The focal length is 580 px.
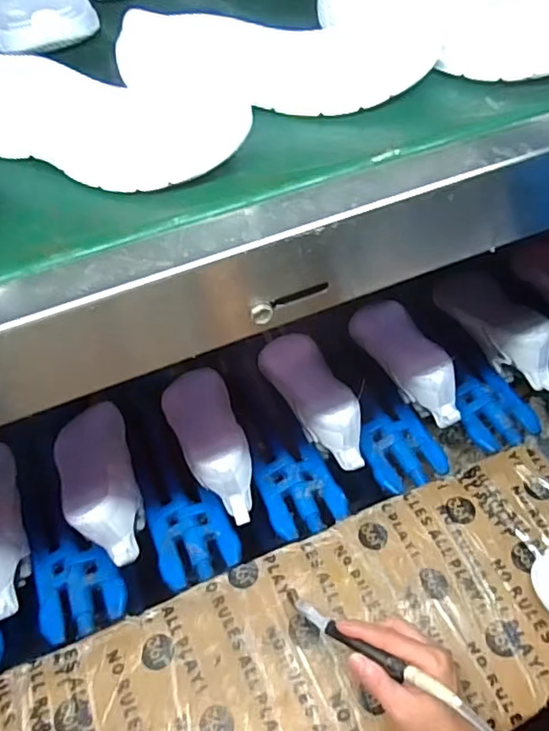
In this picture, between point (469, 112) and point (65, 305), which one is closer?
point (65, 305)

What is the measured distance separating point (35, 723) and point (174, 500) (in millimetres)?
271

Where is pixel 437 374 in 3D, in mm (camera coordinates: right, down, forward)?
(195, 12, 680)

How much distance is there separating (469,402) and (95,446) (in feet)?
1.592

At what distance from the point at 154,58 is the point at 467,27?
0.847ft

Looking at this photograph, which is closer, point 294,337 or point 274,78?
point 274,78

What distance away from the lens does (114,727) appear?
0.525 metres

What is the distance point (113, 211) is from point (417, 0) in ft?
1.111

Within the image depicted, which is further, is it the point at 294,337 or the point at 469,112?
the point at 294,337

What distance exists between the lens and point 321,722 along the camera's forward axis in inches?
20.19

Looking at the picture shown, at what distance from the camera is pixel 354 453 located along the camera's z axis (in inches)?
26.68

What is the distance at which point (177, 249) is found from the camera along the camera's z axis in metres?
0.370

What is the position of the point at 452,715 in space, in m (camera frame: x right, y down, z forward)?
(0.147, 0.289, 0.448)

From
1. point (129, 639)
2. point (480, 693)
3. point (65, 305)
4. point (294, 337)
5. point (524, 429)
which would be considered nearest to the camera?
point (65, 305)

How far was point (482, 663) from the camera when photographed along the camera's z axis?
20.99 inches

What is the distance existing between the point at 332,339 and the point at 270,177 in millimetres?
461

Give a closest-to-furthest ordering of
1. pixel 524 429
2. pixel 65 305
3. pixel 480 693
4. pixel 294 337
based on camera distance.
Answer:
pixel 65 305 < pixel 480 693 < pixel 524 429 < pixel 294 337

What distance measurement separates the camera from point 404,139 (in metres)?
0.426

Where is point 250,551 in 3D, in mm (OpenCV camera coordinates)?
(-28, 221, 667)

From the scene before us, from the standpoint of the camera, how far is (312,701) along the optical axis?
0.524 m

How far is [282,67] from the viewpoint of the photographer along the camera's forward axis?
481 millimetres

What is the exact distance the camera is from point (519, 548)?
60.0 cm
